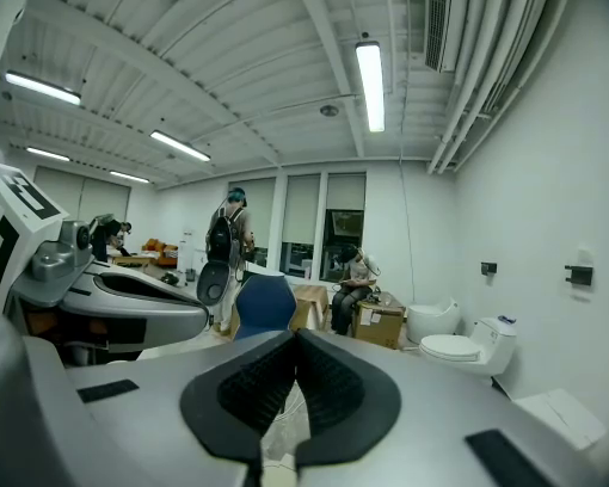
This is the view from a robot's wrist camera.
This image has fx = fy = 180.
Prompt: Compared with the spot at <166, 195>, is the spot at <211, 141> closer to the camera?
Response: yes

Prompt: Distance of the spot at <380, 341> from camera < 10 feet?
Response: yes

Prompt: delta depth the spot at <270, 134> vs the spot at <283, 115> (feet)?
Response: The spot at <270, 134> sits 1.7 feet further back.

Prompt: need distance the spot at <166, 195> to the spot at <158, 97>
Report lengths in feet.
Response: Approximately 15.0 feet.

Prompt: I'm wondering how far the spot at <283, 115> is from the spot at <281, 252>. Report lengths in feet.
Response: About 8.7 feet apart.

